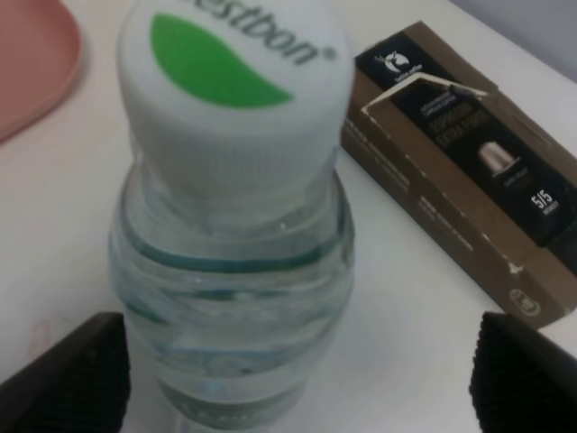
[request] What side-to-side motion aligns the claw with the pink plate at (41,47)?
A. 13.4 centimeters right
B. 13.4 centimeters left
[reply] B
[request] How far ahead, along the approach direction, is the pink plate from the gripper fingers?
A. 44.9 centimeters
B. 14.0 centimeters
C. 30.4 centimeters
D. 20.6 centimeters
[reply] D
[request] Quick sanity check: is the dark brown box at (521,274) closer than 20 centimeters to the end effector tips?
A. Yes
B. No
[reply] A
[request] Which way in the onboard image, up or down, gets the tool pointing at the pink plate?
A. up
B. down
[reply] A
